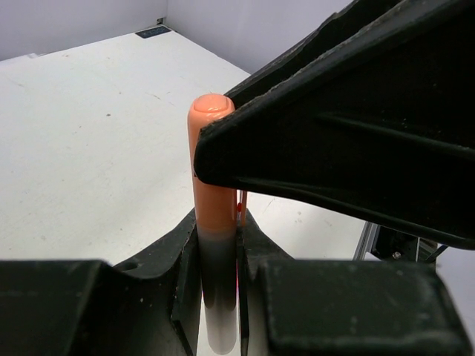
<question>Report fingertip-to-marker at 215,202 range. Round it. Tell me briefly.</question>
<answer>Around 6cm, I'd say.</answer>
